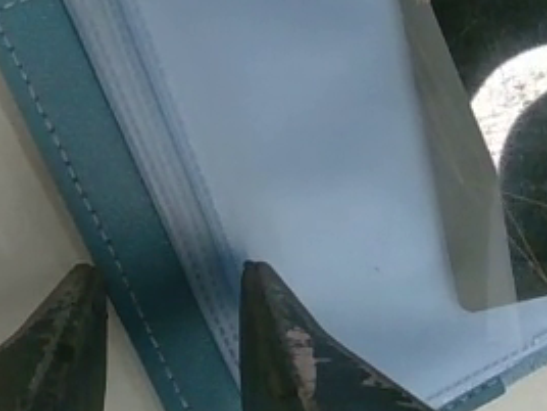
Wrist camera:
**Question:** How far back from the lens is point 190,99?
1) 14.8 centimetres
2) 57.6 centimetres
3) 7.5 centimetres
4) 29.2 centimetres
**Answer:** 1

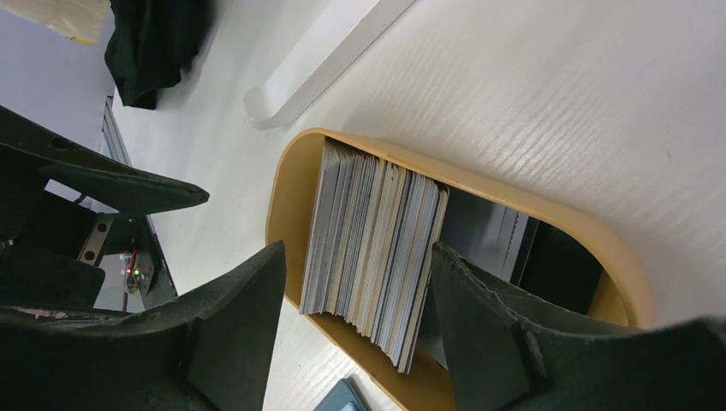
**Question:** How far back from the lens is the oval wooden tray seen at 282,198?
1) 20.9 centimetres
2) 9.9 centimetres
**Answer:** 1

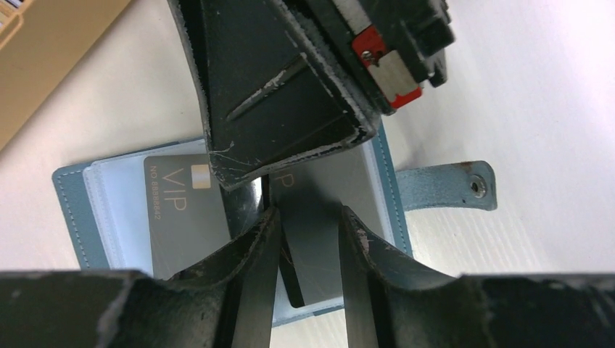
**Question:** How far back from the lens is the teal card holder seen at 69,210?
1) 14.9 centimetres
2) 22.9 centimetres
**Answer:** 1

